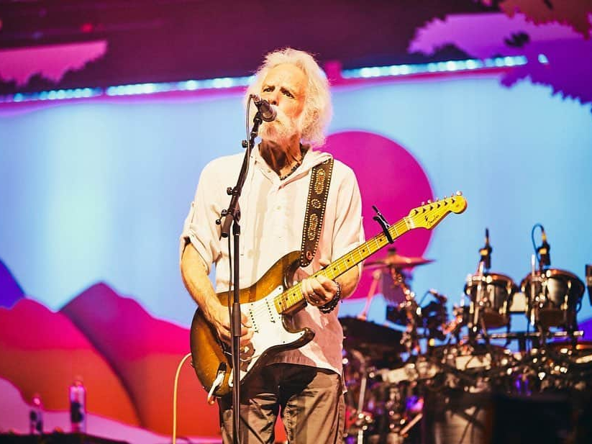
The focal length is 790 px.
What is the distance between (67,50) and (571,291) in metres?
5.62

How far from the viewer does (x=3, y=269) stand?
8.14 metres

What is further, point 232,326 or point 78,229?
point 78,229

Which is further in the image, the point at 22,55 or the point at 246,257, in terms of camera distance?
the point at 22,55

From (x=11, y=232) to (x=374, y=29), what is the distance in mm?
4290

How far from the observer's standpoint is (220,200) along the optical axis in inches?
147

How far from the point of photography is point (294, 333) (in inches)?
133

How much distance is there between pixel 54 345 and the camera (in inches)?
313

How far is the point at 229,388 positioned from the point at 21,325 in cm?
528

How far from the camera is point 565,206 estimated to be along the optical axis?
24.4 feet

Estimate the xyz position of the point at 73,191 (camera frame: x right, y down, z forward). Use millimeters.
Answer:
(-2317, -314, 8163)

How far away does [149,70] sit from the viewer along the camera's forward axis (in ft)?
27.1

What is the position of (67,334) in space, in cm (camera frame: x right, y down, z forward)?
(-232, 114, 796)

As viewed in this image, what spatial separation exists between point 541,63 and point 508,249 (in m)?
1.81

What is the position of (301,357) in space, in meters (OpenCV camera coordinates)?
(0.02, 0.59, 3.44)

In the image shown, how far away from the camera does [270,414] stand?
11.3ft

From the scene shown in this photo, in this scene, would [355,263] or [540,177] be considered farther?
[540,177]

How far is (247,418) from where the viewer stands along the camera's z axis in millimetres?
3402

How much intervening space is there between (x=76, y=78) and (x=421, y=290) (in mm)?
4230

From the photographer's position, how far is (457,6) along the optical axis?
25.5 ft

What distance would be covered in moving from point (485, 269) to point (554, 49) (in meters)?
2.34
